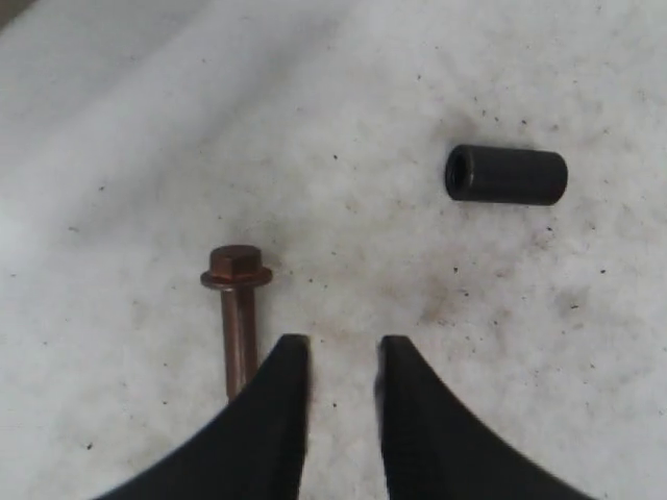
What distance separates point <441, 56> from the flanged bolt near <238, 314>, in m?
0.102 m
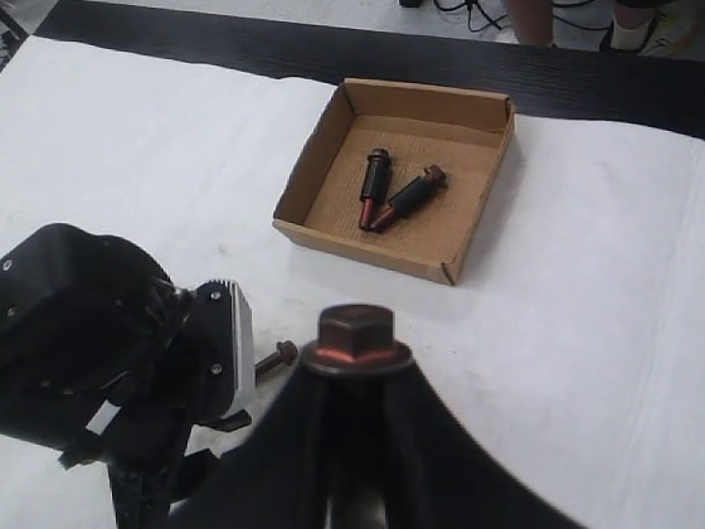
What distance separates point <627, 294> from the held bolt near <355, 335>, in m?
0.367 m
